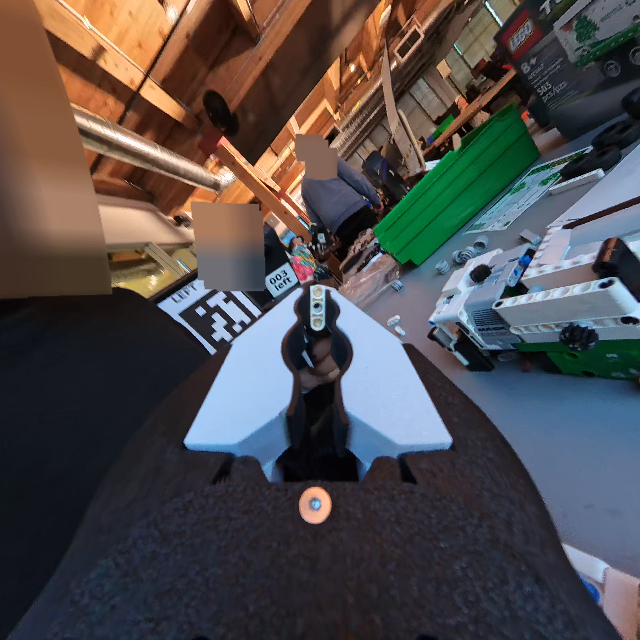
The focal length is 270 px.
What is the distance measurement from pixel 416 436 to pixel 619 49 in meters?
0.525

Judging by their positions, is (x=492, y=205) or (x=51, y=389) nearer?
(x=51, y=389)

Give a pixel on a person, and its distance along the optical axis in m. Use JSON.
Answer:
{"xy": [343, 204], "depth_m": 2.030}

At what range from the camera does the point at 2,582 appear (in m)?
0.144

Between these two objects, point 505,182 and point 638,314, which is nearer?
point 638,314

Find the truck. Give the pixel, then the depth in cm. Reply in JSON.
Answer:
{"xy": [536, 311], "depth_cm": 14.2}

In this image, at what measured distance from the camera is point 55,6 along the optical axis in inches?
67.22

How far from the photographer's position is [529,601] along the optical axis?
0.039m

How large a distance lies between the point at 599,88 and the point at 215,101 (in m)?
3.904

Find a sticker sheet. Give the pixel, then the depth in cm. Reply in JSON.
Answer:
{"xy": [519, 197], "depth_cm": 40.5}

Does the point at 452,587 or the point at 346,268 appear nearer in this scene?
the point at 452,587

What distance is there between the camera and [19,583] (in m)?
0.146

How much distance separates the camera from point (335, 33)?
3.365 meters

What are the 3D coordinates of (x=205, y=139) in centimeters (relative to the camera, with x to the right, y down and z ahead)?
(-148.7, -234.4, 348.8)

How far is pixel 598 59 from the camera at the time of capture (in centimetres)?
32.5

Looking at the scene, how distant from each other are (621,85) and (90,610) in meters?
0.593

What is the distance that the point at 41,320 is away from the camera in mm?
242

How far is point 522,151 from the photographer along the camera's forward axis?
0.454 metres

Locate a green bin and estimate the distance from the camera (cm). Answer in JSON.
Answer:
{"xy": [457, 201], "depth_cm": 48.8}

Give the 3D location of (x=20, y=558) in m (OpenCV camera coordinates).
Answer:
(-0.173, 0.138, 0.155)

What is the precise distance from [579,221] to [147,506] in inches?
9.30
